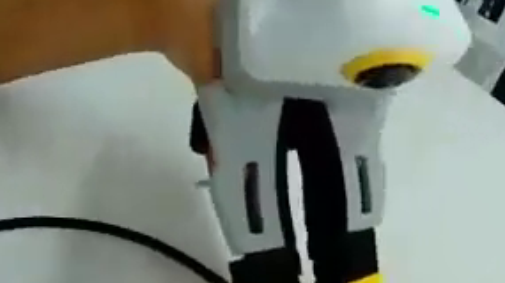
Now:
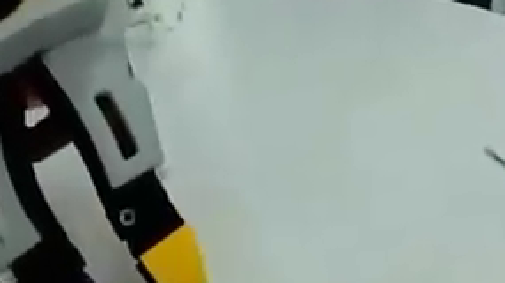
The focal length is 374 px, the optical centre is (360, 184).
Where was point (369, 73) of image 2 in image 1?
[449, 169]
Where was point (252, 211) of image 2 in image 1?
hidden
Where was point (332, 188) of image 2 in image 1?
[424, 264]
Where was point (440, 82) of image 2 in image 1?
[500, 199]
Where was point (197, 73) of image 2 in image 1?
hidden
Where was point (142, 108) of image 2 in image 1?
[385, 180]
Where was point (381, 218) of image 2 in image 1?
out of view
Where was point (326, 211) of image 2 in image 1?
[421, 281]
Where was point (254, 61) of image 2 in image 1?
hidden
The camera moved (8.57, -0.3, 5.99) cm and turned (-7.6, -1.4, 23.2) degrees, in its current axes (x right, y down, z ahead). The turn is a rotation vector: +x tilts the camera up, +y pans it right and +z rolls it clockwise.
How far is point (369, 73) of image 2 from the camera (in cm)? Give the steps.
In image 1: (449, 169)
Lens distortion: small
Corrected for the turn = (449, 169) rotated by (7.6, 1.4, -23.2) degrees = (437, 83)
Shift in x = 437 - 369 = 68 px
Pixels from centre = 437 - 360 = 77 px
Depth = (focal length * move right - pixels from centre * move ahead) / shift = (374 * 8.57 - 77 * 5.99) / 68 = (3205.18 - 461.23) / 68 = 2743.95 / 68 = 40.4 cm
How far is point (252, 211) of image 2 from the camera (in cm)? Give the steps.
In image 1: hidden, so can't triangulate
Depth by eye ~ 20.2 cm
